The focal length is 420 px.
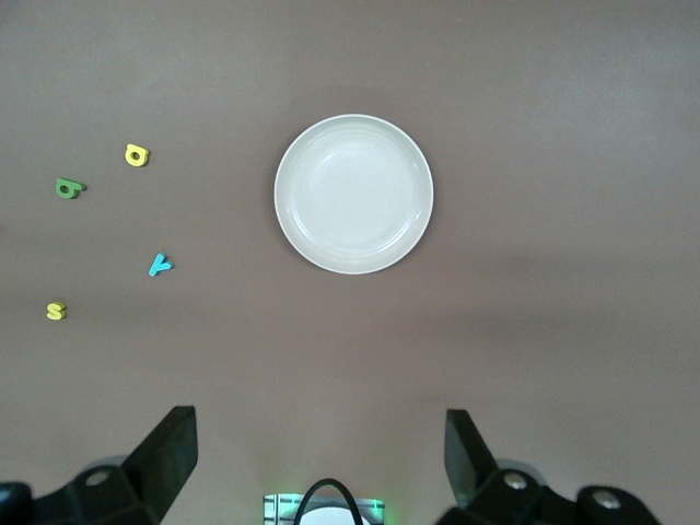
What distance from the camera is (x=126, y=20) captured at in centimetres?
49.8

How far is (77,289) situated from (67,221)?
0.314ft

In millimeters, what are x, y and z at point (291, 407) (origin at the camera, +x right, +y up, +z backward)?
(-92, -214, -632)

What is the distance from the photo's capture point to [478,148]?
0.532m

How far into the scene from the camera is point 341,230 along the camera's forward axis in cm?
55.7

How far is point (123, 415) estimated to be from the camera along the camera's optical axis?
639 mm

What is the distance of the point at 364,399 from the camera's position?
627 millimetres

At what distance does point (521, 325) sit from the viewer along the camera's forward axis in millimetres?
593

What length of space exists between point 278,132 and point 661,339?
60.1 cm

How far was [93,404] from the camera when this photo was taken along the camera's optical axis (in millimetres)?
635

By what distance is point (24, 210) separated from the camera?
55.9 cm

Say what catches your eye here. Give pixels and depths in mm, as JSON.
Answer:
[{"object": "beige plate", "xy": [353, 194], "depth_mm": 545}]

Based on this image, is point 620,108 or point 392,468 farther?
point 392,468

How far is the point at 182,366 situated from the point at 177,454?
529 mm

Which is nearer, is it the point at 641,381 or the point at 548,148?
the point at 548,148

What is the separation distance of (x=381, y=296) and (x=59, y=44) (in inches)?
19.94

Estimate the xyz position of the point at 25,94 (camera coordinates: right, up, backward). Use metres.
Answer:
(-0.406, 0.211, -0.521)

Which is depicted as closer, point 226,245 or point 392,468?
point 226,245
